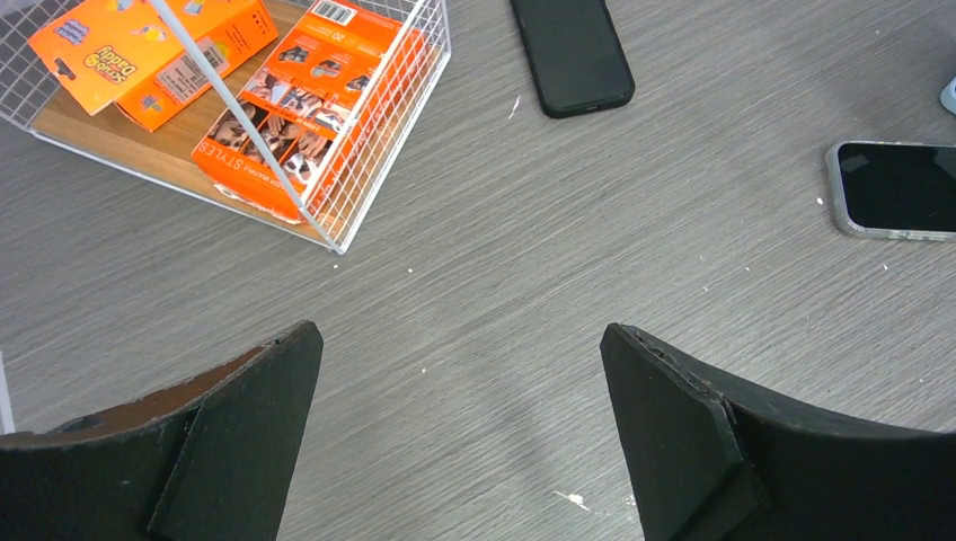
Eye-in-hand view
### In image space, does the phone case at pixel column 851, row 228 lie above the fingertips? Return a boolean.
true

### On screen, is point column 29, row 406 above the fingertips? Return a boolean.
false

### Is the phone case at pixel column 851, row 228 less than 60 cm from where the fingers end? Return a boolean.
true

